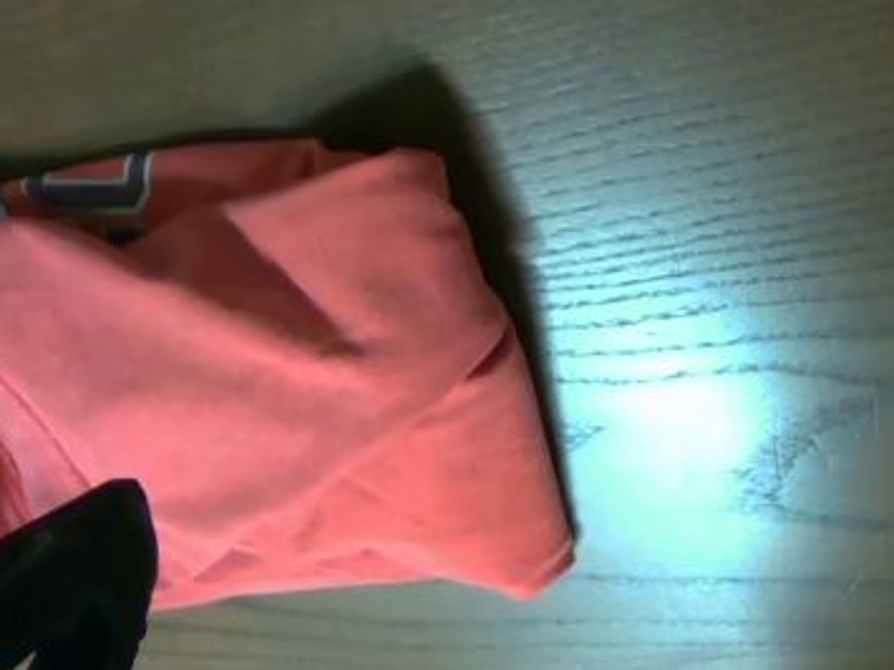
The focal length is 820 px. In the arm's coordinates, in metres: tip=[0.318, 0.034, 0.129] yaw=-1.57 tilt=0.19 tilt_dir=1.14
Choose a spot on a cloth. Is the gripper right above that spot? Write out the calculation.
Cloth: at (263, 361)
Where the gripper would land: (640, 196)
Error right in the picture ≈ -0.099 m
Error up in the picture ≈ -0.043 m
Picture right, in the arm's axes = (cos(yaw), sin(yaw)) = (cos(-1.57), sin(-1.57)) = (0.001, -1.000)
Picture up, in the arm's axes = (-sin(yaw), cos(yaw)) = (1.000, 0.001)
Move = error right × picture right + error up × picture up = -0.099 × (0.001, -1.000) + (-0.043) × (1.000, 0.001) = (-0.043, 0.099) m
New position = tip + move = (0.318, 0.034) + (-0.043, 0.099) = (0.275, 0.133) m
Length of the move = √((-0.043)² + 0.099²) = 0.108 m
Lined up (within 0.02 m)? 0.108 ≥ 0.02, so no
